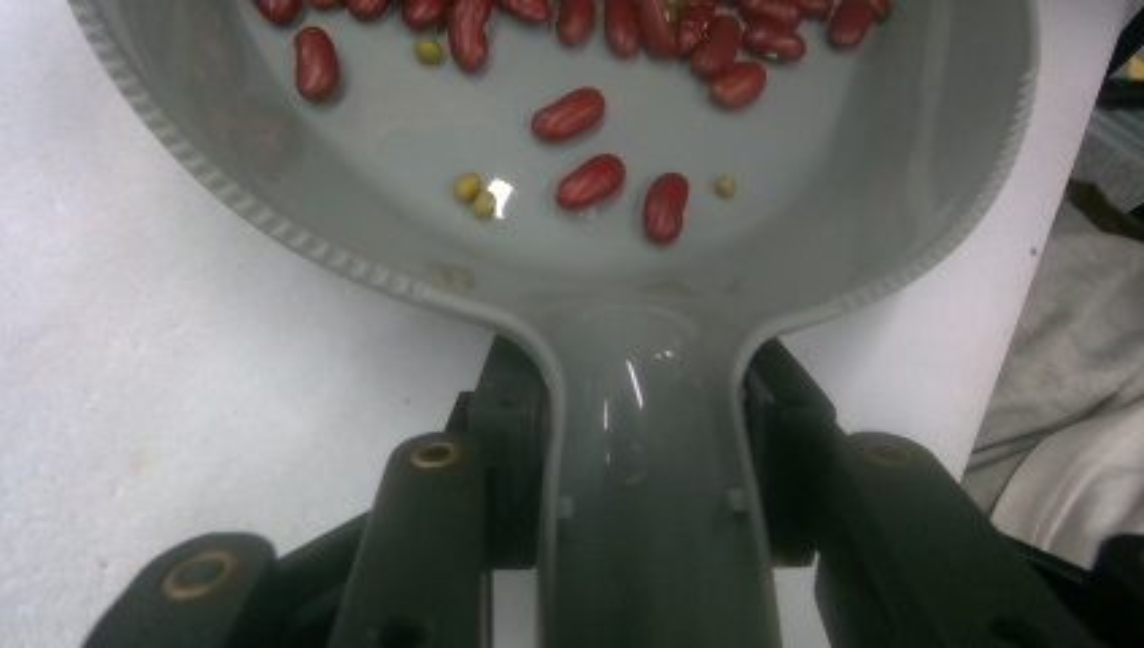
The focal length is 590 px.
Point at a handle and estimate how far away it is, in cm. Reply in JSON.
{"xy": [656, 581], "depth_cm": 6.8}
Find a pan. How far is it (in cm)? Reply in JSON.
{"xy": [867, 155], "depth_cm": 12.1}
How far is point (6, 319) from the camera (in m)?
0.100
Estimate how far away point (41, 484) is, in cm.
9.6
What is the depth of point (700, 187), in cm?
11.8
